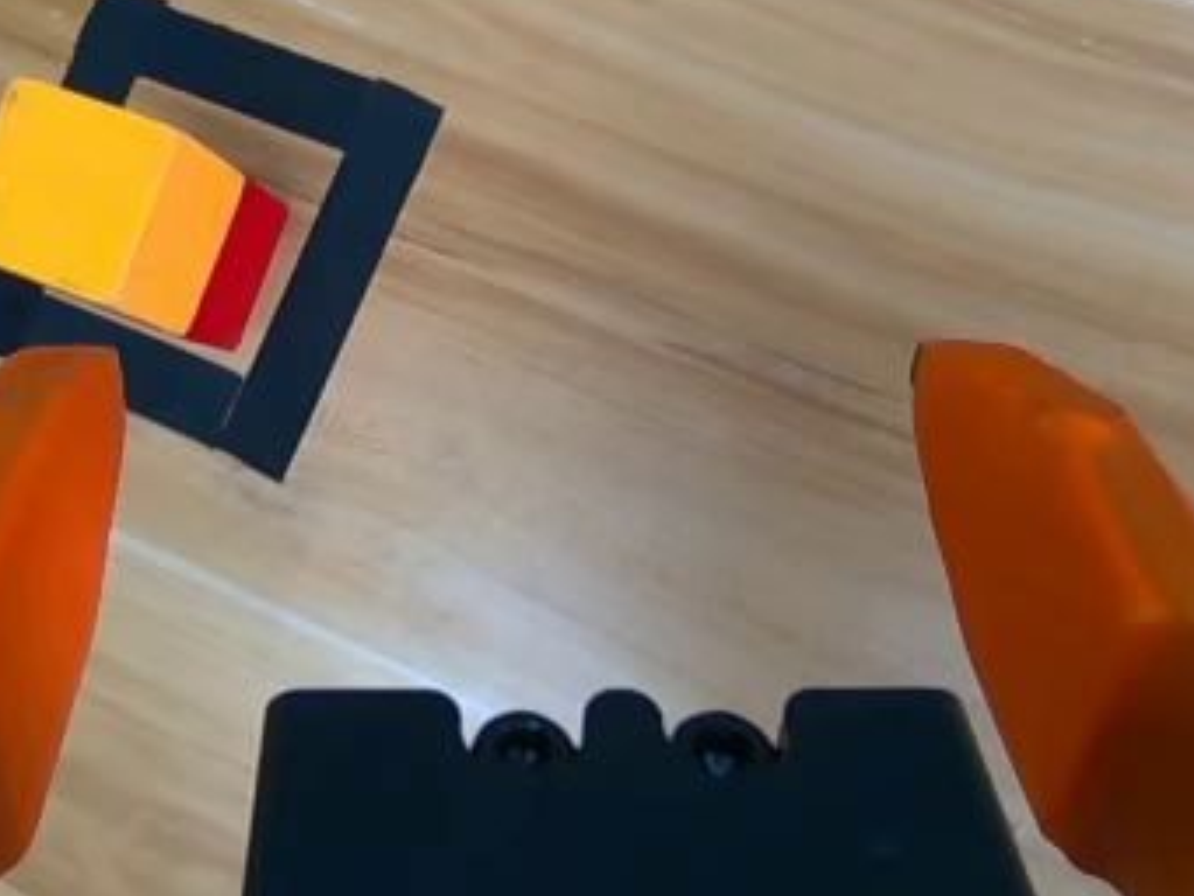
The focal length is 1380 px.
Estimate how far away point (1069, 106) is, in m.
0.32
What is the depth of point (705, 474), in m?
0.32
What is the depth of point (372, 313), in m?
0.34
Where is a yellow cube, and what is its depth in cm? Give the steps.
Position in the image: (96, 201)
Edges: (65, 291), (135, 115)
Apparent size = √((135 - 65)² + (291 - 115)²) = 189 px
True size ≈ 3.8 cm
Distance = focal length × true size / apparent size = 1380 × 3.8 / 189 = 27.7 cm
